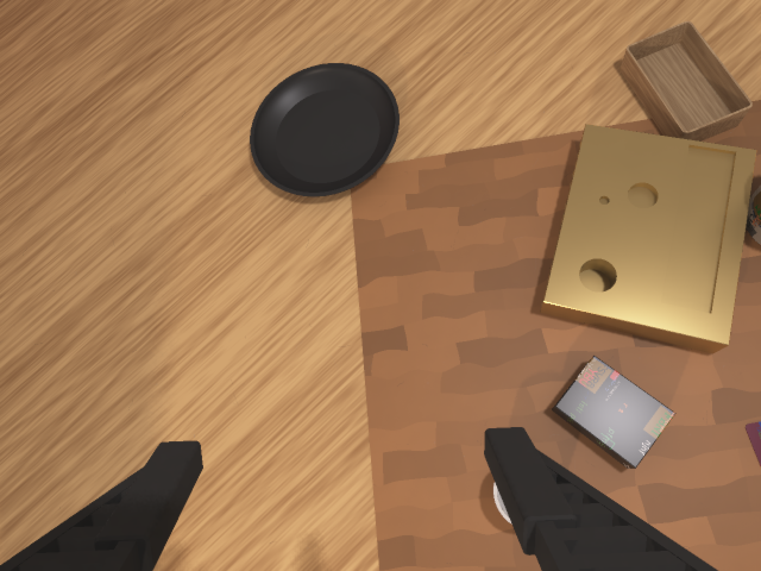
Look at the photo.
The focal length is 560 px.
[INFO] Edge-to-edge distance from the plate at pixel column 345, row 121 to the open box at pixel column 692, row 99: 218 millimeters
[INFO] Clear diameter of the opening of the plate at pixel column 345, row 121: 148 millimeters
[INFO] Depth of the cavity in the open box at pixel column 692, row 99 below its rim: 27 millimeters
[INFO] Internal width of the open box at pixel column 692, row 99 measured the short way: 60 millimeters
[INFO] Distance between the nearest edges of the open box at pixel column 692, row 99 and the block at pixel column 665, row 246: 9 millimeters
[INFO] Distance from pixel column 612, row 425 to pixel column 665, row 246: 150 millimeters
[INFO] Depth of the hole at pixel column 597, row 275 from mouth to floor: 26 millimeters
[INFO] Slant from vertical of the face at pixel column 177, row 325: 90 degrees
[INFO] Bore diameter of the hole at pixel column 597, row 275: 29 millimeters
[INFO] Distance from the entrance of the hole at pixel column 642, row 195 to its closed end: 7 millimeters
